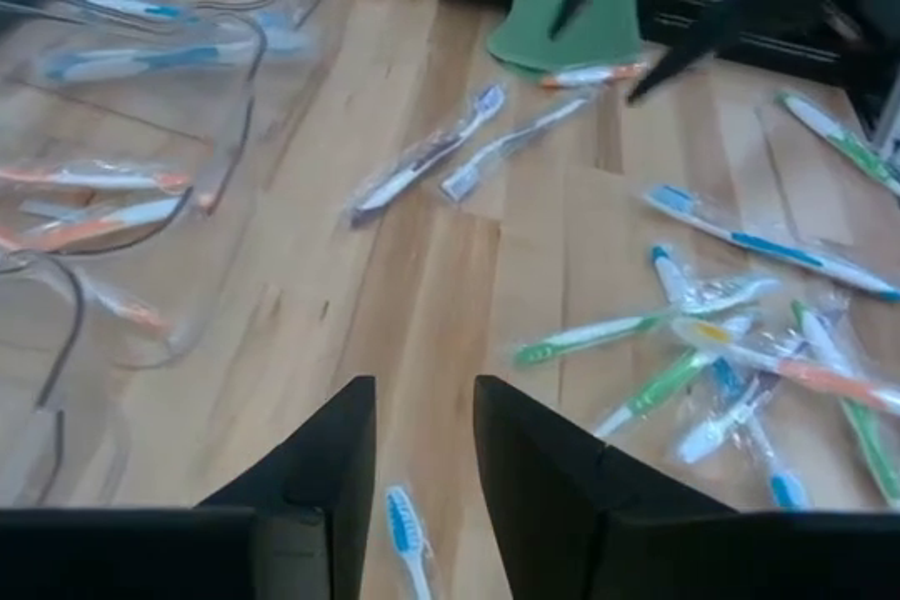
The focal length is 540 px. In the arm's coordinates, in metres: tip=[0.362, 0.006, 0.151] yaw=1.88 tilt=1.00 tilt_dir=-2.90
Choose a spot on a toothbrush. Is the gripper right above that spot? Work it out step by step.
Toothbrush: pixel (404, 524)
Where the gripper would land: (370, 567)
Offset right in the image ≈ 0.013 m
Offset up in the image ≈ 0.016 m
Image right, in the arm's axes = (cos(yaw), sin(yaw)) = (cos(1.88), sin(1.88)) = (-0.304, 0.953)
Image up, in the arm's axes = (-sin(yaw), cos(yaw)) = (-0.953, -0.304)
Move = offset right · image right + offset up · image up = 0.013 · (-0.304, 0.953) + 0.016 · (-0.953, -0.304) = (-0.019, 0.008) m
New position = tip + move = (0.362, 0.006) + (-0.019, 0.008) = (0.343, 0.014) m
Distance to move = √((-0.019)² + 0.008²) = 0.021 m
Lined up (within 0.02 m)? 0.021 ≥ 0.02, so no
